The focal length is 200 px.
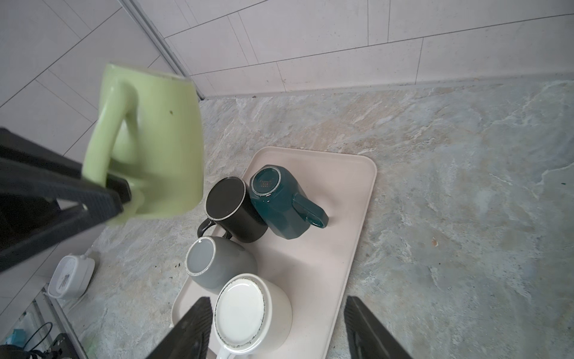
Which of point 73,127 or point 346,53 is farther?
point 73,127

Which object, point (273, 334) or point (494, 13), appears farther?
point (494, 13)

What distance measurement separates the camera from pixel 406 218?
1.021ft

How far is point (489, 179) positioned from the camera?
0.295 metres

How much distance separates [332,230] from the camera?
0.342 meters

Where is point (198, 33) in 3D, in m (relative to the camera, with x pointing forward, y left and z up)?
(0.603, 0.238, 0.438)

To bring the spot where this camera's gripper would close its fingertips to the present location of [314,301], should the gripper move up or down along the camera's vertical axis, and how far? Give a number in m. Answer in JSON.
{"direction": "down", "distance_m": 0.103}

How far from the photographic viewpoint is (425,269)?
0.270 meters

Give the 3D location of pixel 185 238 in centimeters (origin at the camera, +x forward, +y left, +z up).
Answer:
(46.6, 21.4, -10.4)

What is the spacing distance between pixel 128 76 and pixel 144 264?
0.473 meters

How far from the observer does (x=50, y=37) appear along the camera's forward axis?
51.4 cm

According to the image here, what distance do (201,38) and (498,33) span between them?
2.239 feet

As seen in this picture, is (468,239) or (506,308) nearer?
(506,308)

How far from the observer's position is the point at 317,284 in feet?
1.015

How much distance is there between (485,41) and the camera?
344mm

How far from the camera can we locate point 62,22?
525 mm

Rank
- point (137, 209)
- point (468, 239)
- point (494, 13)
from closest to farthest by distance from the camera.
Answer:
point (137, 209) → point (468, 239) → point (494, 13)

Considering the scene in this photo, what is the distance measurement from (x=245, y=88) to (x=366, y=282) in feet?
2.155

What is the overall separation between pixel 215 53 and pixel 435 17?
558 millimetres

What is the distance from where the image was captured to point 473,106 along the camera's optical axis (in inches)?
14.26

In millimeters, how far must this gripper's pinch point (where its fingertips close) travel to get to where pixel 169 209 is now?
132

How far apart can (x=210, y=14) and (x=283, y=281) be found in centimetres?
64.2

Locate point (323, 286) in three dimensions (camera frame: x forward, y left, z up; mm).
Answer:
(305, -70, -135)

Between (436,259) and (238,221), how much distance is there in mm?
288

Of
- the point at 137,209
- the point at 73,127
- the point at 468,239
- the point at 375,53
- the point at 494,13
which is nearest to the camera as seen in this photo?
the point at 137,209

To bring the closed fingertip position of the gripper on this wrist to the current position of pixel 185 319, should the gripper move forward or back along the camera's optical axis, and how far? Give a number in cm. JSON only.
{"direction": "back", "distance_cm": 1.7}

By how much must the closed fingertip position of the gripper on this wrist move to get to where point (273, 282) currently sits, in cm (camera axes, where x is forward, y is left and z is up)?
(24.0, 0.7, -9.2)
